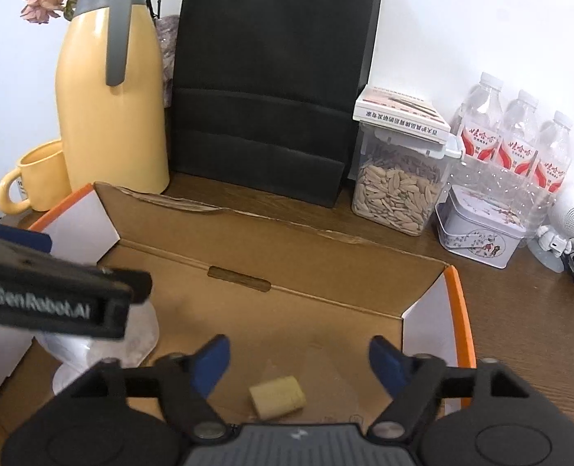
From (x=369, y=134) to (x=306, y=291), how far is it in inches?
7.43

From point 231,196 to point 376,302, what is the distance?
0.239 m

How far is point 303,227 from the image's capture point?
0.220m

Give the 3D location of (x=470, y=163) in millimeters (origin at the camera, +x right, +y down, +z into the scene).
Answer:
(245, -102, 352)

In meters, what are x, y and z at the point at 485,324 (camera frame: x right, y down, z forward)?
(0.199, 0.087, 0.249)

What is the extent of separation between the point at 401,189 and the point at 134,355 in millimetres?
310

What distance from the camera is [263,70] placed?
13.07 inches

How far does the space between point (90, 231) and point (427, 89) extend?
45.4 centimetres

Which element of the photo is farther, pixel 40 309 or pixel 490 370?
pixel 40 309

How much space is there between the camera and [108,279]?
11.9cm

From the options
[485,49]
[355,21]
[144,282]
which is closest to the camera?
[144,282]

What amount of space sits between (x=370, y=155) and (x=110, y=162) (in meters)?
0.295

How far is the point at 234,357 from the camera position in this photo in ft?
0.670

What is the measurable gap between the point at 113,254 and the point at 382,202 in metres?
0.305

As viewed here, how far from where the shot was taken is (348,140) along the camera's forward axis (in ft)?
1.109

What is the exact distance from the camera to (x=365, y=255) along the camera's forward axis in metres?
0.218

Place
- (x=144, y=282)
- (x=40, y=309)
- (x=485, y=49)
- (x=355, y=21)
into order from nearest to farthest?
(x=40, y=309)
(x=144, y=282)
(x=355, y=21)
(x=485, y=49)

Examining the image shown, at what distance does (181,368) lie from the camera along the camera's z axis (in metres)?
0.085

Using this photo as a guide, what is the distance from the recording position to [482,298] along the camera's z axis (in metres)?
0.280

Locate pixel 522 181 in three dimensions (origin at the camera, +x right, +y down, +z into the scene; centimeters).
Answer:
(32.7, -8.3, 33.2)

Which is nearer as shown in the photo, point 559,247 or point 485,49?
point 485,49

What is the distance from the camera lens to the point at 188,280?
259 mm
